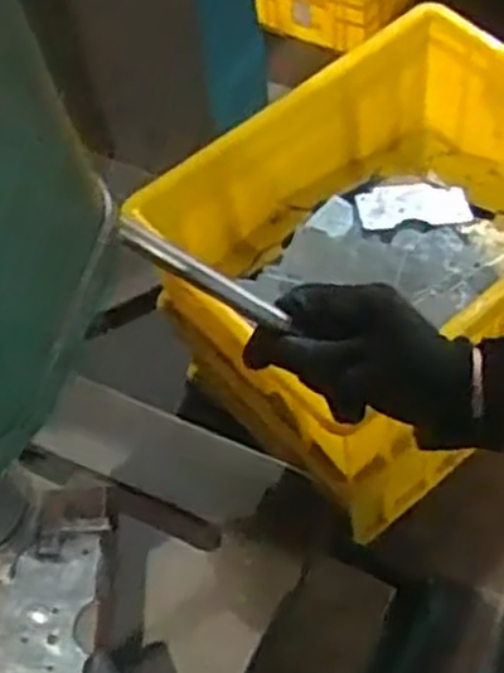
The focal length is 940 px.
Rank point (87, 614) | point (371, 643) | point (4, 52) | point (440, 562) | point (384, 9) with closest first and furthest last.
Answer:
point (4, 52), point (87, 614), point (371, 643), point (440, 562), point (384, 9)

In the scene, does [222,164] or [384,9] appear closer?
[222,164]

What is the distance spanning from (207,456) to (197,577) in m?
0.08

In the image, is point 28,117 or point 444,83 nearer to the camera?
point 28,117

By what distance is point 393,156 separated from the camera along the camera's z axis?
34.45 inches

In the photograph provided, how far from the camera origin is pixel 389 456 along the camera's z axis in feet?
2.34

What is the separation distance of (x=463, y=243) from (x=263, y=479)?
0.32m

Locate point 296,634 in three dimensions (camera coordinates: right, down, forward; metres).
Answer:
(0.035, 0.232, 0.717)

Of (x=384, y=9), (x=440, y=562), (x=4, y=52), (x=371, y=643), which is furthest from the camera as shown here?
(x=384, y=9)

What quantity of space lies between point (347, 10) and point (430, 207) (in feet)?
5.14

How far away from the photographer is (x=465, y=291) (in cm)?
73.2

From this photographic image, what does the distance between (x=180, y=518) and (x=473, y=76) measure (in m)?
0.50

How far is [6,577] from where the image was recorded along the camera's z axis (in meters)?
0.50

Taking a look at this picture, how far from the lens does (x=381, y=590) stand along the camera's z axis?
2.392 ft

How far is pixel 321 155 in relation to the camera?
84.3 centimetres

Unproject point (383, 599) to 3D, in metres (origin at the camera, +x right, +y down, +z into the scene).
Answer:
(0.104, 0.208, 0.728)

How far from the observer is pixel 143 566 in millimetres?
530

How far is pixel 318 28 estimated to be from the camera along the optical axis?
7.563ft

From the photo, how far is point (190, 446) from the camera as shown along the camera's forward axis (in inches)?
22.53

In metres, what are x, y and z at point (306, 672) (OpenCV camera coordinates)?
(0.042, 0.261, 0.711)

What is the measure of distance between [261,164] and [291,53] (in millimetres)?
1645

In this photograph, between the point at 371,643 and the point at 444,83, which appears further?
the point at 444,83

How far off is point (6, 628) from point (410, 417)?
23.9cm
